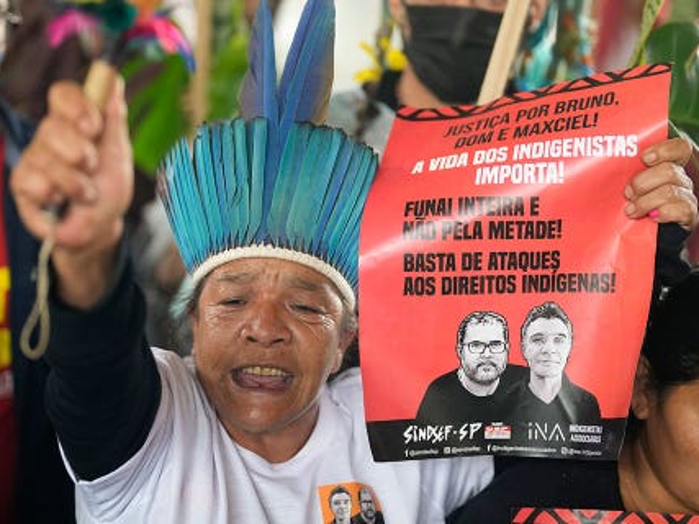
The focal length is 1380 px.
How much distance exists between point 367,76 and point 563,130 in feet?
4.86

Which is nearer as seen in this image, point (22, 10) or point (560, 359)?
point (560, 359)

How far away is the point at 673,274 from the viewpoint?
7.34ft

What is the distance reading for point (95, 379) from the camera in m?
1.84

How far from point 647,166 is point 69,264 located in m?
0.89

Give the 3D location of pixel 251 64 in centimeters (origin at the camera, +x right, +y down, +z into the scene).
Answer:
(-16, -32, 227)

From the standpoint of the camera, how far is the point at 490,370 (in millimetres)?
2131

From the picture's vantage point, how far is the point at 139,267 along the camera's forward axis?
3.91m

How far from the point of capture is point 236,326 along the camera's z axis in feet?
6.99

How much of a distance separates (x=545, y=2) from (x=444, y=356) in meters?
1.57

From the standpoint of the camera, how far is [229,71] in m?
4.28

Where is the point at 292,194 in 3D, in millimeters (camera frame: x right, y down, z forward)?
(-91, -108, 2184)

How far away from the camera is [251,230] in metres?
2.17

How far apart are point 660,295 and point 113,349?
0.95m

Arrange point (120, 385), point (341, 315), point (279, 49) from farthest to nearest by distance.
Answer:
point (279, 49)
point (341, 315)
point (120, 385)

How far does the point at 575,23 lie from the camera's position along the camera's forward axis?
147 inches

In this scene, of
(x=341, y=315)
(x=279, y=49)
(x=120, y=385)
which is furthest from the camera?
(x=279, y=49)

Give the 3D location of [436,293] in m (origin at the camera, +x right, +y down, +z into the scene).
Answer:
(0.14, 0.05, 2.15)

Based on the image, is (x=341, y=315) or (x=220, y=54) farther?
(x=220, y=54)

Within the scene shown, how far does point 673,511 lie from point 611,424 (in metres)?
0.21

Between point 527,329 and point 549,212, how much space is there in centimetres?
18

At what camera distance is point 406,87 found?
346 centimetres

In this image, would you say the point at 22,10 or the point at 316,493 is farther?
the point at 22,10
